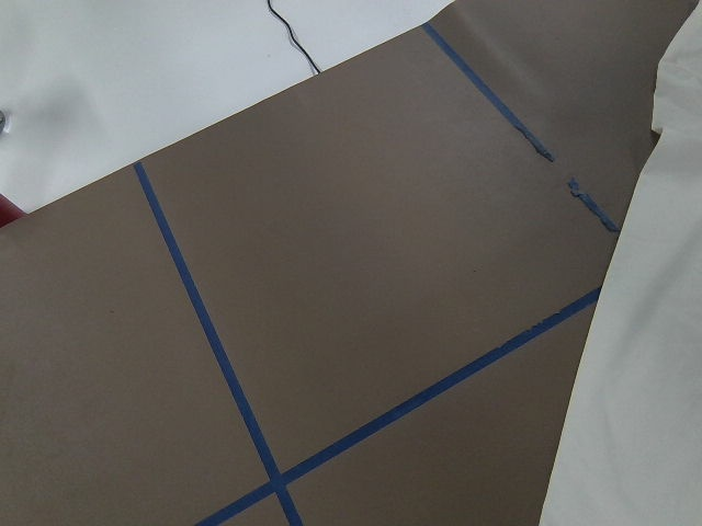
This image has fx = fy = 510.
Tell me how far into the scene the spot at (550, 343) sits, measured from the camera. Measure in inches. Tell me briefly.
Depth: 18.6 inches.
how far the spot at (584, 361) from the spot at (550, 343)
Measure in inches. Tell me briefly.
Around 1.3 inches.
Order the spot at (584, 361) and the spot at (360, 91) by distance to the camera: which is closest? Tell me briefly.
Going with the spot at (584, 361).
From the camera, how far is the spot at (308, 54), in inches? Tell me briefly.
Close to 31.3 inches.
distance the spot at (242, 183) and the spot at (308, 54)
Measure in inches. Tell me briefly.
Somewhere around 12.8 inches.
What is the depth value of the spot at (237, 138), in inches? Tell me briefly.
It's about 23.8 inches away.
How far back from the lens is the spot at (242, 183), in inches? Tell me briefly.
Depth: 22.7 inches.
